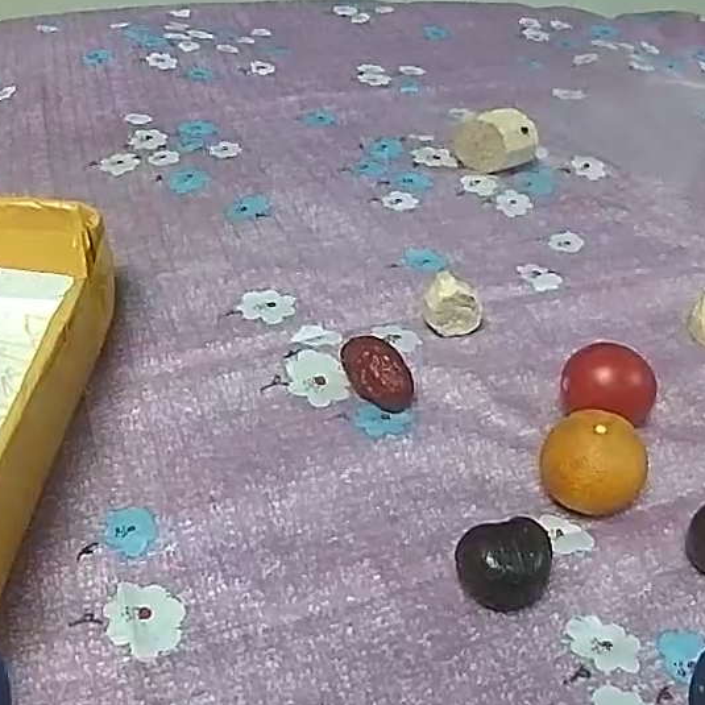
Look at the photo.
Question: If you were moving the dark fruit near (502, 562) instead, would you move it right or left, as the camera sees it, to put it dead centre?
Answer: left

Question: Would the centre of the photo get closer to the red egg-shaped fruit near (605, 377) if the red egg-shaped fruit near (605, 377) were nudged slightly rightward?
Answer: no

